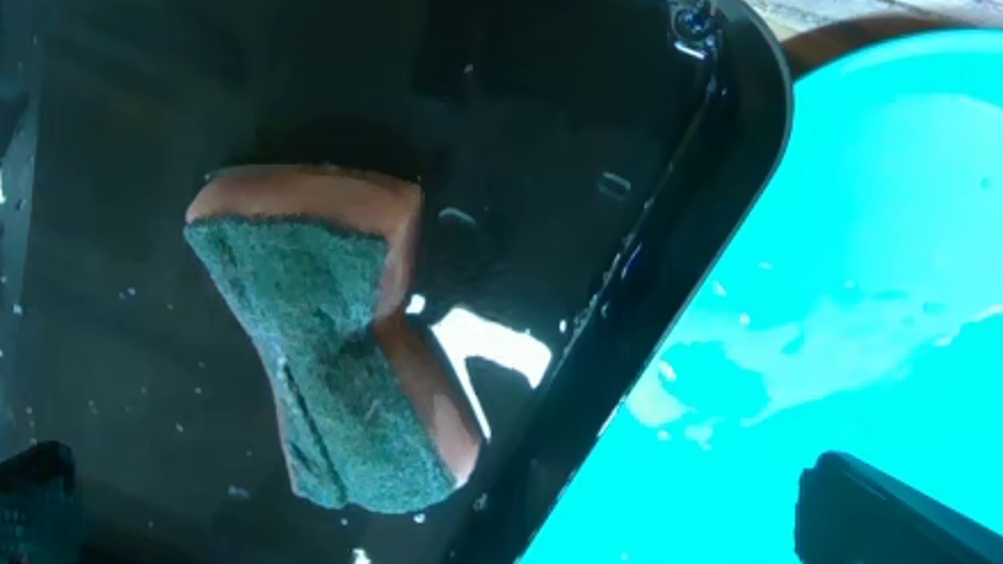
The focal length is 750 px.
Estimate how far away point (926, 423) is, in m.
0.183
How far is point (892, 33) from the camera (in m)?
0.151
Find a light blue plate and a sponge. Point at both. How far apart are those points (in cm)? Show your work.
Light blue plate: pixel (924, 325), depth ≈ 17.2 cm
Sponge: pixel (298, 231), depth ≈ 16.6 cm
Difference across the image ≈ 14.6 cm
Depth difference = 17.2 − 16.6 = 0.6 cm
Straight-line distance = √(difference across the image² + depth difference²) = √(14.6² + 0.6²) = 14.6 cm
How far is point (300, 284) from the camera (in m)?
0.174
